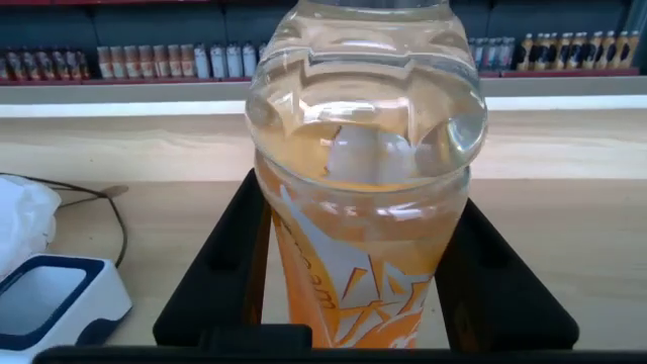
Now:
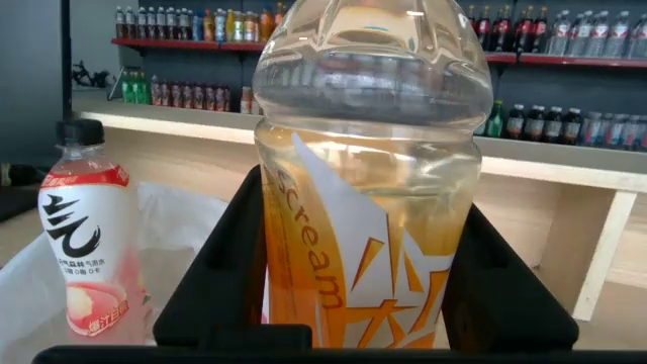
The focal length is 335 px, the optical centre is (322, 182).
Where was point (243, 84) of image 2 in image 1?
[98, 44]
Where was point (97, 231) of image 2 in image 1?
out of view
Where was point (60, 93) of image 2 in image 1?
out of view
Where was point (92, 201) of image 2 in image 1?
out of view
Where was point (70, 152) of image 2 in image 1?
out of view
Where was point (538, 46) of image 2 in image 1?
out of view
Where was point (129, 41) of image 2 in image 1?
out of view
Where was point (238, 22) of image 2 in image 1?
out of view
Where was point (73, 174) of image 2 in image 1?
out of view
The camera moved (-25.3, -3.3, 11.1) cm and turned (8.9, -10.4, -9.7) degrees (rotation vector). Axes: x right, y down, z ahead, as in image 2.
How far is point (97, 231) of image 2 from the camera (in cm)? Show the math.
Same point in image 1: out of view, so can't triangulate
Depth by eye ≈ 24.8 cm
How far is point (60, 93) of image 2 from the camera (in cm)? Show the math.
Same point in image 1: out of view, so can't triangulate
Depth by eye ≈ 46.3 cm
